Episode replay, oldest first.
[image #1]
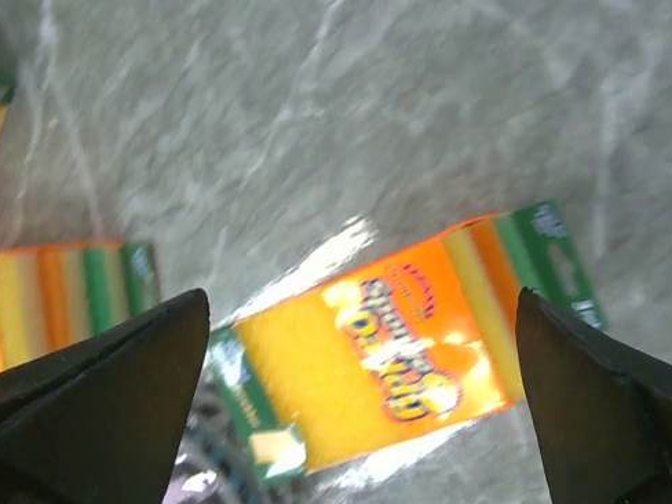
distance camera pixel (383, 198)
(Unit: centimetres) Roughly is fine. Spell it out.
twenty-eight centimetres
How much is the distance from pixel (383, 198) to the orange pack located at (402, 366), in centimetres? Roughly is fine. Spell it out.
ten centimetres
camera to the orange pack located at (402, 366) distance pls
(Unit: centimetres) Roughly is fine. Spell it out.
twenty-one centimetres
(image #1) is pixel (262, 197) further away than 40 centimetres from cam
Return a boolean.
false
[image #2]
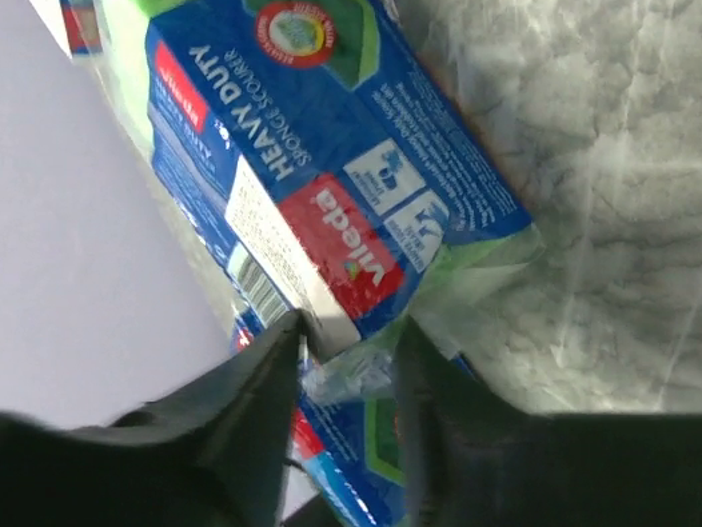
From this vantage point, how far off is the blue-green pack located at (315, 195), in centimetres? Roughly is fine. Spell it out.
twelve centimetres
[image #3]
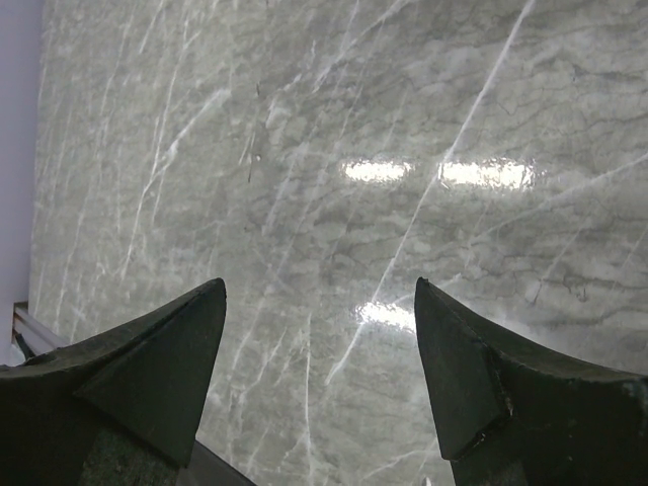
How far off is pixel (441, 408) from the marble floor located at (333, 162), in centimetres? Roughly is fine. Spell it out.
nineteen centimetres
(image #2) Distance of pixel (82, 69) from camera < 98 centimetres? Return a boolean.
true
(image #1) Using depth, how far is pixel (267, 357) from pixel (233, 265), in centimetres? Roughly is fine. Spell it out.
nine centimetres
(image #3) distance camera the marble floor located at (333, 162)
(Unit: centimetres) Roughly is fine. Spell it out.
twenty-seven centimetres
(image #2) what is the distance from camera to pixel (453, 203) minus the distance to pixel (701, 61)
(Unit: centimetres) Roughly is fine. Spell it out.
four centimetres
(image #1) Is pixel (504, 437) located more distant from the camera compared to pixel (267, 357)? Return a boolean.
true
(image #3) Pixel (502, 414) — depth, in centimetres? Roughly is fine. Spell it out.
seven centimetres
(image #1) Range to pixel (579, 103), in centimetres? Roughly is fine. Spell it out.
twenty-four centimetres
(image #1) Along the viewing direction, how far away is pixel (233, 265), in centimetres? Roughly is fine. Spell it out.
thirty-one centimetres
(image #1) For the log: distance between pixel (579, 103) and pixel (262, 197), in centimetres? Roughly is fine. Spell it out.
seventeen centimetres
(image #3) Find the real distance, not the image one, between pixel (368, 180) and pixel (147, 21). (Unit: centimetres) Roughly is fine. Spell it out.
thirty-three centimetres
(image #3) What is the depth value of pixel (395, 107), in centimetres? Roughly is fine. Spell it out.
twenty-four centimetres
